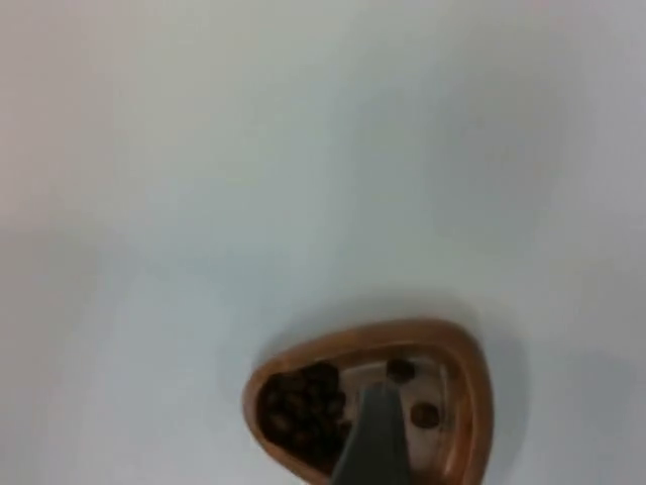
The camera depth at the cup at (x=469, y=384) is 22.8 cm.
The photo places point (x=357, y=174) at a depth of 25.3 cm.
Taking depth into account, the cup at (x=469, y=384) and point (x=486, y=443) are 2.4 cm apart.
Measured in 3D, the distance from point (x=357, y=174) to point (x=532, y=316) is 9.0 cm.
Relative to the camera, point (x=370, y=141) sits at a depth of 25.3 cm.
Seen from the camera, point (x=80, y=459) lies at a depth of 26.7 cm.
